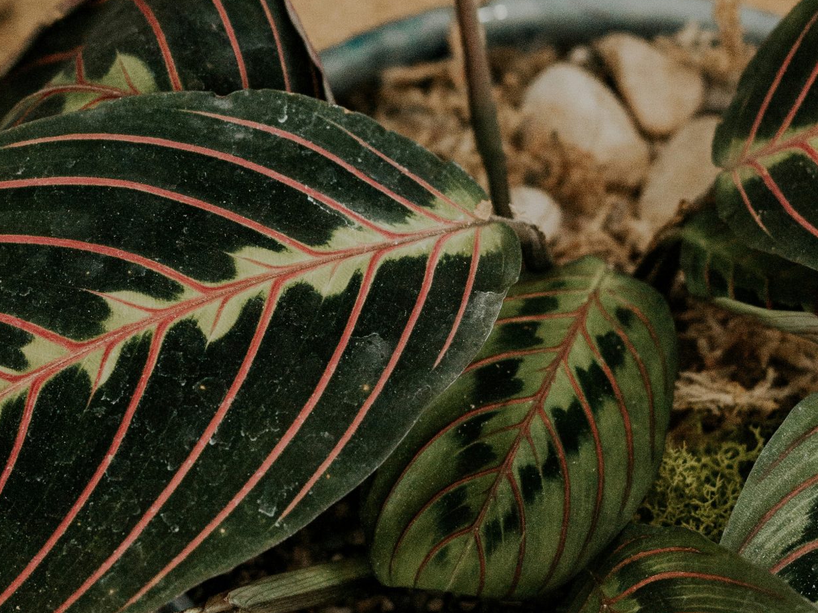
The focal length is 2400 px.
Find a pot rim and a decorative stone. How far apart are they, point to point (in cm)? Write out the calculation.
Pot rim: pixel (438, 44), depth ~ 40.8 cm
Decorative stone: pixel (585, 120), depth ~ 40.8 cm
Difference in the image plane ~ 2.8 cm
Depth difference = 40.8 - 40.8 = 0.0 cm
Total distance = sqrt(difference in the image plane**2 + depth difference**2) = sqrt(2.8**2 + 0.0**2) = 2.8 cm
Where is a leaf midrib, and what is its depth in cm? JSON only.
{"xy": [67, 364], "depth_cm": 29.8}
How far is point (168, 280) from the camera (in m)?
0.30
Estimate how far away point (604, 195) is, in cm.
40.7
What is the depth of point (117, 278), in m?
0.30
